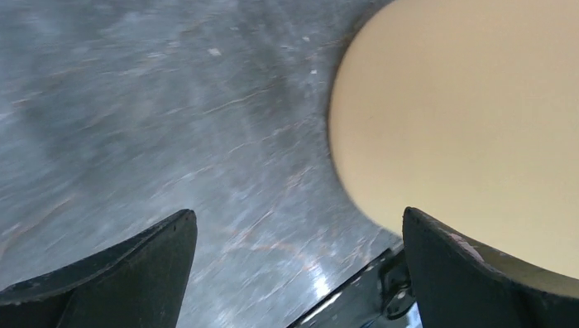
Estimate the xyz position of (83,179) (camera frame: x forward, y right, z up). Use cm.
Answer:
(19.1, -10.9, -0.8)

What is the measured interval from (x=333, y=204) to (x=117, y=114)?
0.180 meters

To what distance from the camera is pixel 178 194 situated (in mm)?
223

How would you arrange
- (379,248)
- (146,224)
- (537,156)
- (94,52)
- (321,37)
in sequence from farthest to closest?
1. (379,248)
2. (321,37)
3. (146,224)
4. (94,52)
5. (537,156)

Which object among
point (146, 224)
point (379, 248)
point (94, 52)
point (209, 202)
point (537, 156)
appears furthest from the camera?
point (379, 248)

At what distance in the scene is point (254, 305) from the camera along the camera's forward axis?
27.3cm

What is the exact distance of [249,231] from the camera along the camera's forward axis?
259mm

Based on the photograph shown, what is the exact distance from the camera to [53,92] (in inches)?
7.00

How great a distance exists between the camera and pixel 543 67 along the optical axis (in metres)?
0.158

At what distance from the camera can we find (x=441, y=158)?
20.5 cm

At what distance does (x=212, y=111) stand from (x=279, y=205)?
8.8 cm

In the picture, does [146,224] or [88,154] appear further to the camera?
[146,224]

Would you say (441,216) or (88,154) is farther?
(441,216)

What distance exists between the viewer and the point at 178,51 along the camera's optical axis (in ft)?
0.685

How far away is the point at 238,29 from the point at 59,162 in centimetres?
12.7

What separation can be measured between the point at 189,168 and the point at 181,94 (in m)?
0.045

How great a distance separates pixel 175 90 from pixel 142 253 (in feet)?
0.437

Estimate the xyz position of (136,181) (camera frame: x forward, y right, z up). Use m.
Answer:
(0.208, -0.087, -0.010)

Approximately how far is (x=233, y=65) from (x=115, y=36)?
0.225ft

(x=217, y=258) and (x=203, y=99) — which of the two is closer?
(x=203, y=99)

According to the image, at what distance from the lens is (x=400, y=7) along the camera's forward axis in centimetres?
24.5

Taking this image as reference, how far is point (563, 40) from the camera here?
0.498 feet

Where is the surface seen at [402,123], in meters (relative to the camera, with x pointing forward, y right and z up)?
(0.222, 0.071, 0.026)
